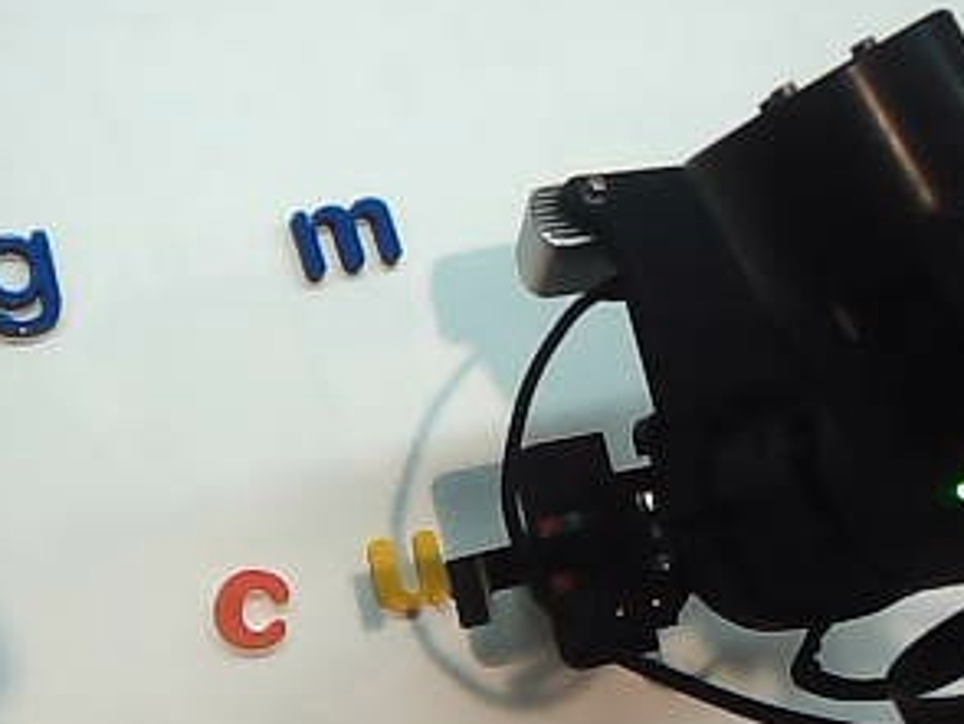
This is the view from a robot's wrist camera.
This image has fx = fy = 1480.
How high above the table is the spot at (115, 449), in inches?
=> Approximately 0.0in.
